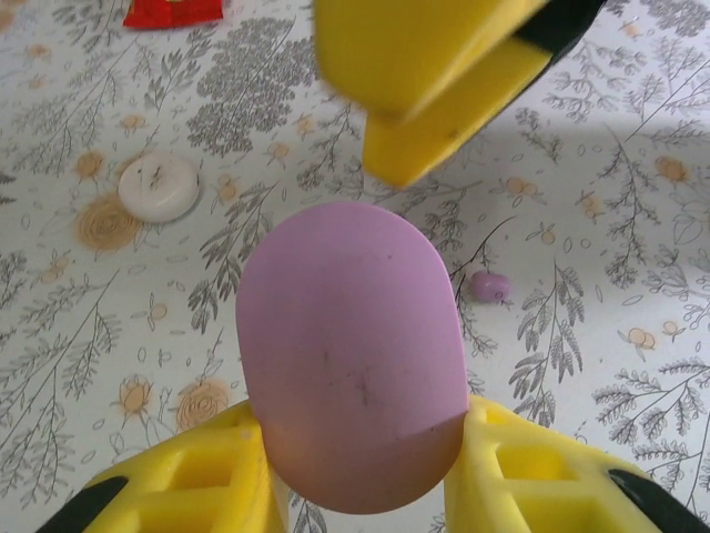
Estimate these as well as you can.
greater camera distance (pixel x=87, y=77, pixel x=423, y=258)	Pixel x=87, y=77
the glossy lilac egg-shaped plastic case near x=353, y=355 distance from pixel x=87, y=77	38.9 centimetres
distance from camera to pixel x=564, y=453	6.5 centimetres
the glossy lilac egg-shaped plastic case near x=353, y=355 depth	7.2 centimetres
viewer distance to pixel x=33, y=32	37.3 centimetres
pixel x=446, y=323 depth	7.4 centimetres
